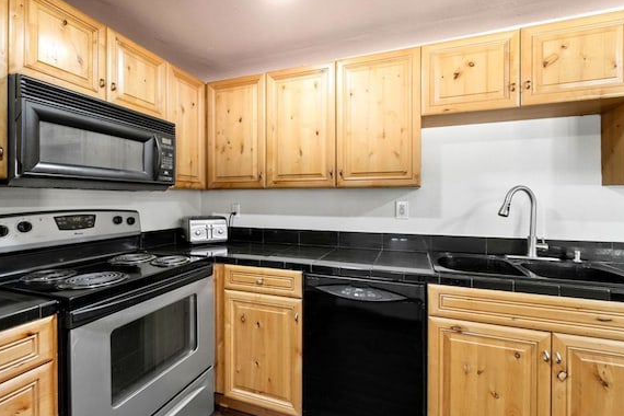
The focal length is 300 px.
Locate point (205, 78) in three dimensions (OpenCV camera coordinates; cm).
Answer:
(-87, -105, 243)

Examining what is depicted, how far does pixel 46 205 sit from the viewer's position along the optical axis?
1519 millimetres

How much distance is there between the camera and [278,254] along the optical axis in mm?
1883

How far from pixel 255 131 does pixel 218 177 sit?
17.6 inches

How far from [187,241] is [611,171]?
261cm

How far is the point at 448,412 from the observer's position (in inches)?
55.4

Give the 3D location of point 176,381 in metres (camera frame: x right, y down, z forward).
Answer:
(-0.68, 0.87, 1.47)

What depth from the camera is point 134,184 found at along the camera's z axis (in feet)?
5.21

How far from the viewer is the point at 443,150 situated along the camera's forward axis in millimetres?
2001

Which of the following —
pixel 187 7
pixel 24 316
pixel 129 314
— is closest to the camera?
pixel 24 316

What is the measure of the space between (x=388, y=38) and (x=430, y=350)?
1810 mm

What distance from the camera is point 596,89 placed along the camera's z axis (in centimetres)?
148

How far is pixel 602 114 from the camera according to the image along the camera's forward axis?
1738 mm

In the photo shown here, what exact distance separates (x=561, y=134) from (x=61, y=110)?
2547 millimetres

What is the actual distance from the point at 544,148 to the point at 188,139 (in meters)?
2.24

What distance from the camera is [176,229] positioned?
2.34 metres

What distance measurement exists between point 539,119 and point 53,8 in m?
2.55

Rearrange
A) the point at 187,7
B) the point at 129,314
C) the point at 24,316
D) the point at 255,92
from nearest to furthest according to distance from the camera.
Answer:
1. the point at 24,316
2. the point at 129,314
3. the point at 187,7
4. the point at 255,92

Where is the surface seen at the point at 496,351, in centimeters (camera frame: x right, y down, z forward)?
(81, 64, 134)

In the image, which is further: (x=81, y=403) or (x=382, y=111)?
(x=382, y=111)

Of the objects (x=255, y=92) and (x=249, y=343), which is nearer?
(x=249, y=343)

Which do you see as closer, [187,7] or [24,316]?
[24,316]

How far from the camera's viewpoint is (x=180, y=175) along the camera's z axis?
78.8 inches
